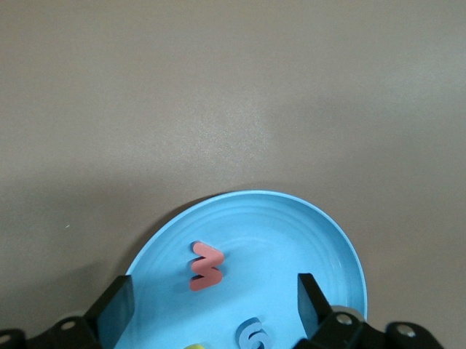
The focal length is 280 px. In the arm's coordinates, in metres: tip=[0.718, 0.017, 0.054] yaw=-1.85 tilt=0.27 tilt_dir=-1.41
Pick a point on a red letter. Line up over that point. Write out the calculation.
Red letter: at (205, 266)
Going straight down, the gripper lands at: (203, 255)
Error right in the image ~ 0.001 m
Error up in the image ~ -0.008 m
Image right, in the arm's axes = (cos(yaw), sin(yaw)) = (cos(-1.85), sin(-1.85)) = (-0.276, -0.961)
Image up, in the arm's axes = (-sin(yaw), cos(yaw)) = (0.961, -0.276)
Move = error right * image right + error up * image up = 0.001 * (-0.276, -0.961) + (-0.008) * (0.961, -0.276) = (-0.008, 0.001) m
Target = tip + move = (0.718, 0.017) + (-0.008, 0.001) = (0.710, 0.018) m
Length of the move = sqrt((-0.008)**2 + 0.001**2) = 0.008 m
Lined up already (within 0.02 m)? 0.008 < 0.02, so yes
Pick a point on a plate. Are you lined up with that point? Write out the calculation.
Plate: at (291, 240)
Going straight down, the gripper lands at: (203, 255)
Error right in the image ~ 0.073 m
Error up in the image ~ 0.005 m
Image right, in the arm's axes = (cos(yaw), sin(yaw)) = (cos(-1.85), sin(-1.85)) = (-0.276, -0.961)
Image up, in the arm's axes = (-sin(yaw), cos(yaw)) = (0.961, -0.276)
Move = error right * image right + error up * image up = 0.073 * (-0.276, -0.961) + 0.005 * (0.961, -0.276) = (-0.015, -0.072) m
Target = tip + move = (0.718, 0.017) + (-0.015, -0.072) = (0.703, -0.055) m
Length of the move = sqrt((-0.015)**2 + (-0.072)**2) = 0.074 m
Lined up (within 0.02 m)? 0.074 >= 0.02, so no
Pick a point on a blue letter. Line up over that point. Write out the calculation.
Blue letter: at (253, 335)
Going straight down, the gripper lands at: (203, 255)
Error right in the image ~ 0.038 m
Error up in the image ~ -0.066 m
Image right, in the arm's axes = (cos(yaw), sin(yaw)) = (cos(-1.85), sin(-1.85)) = (-0.276, -0.961)
Image up, in the arm's axes = (-sin(yaw), cos(yaw)) = (0.961, -0.276)
Move = error right * image right + error up * image up = 0.038 * (-0.276, -0.961) + (-0.066) * (0.961, -0.276) = (-0.074, -0.018) m
Target = tip + move = (0.718, 0.017) + (-0.074, -0.018) = (0.644, -0.001) m
Length of the move = sqrt((-0.074)**2 + (-0.018)**2) = 0.076 m
Lined up already (within 0.02 m)? 0.076 >= 0.02, so no
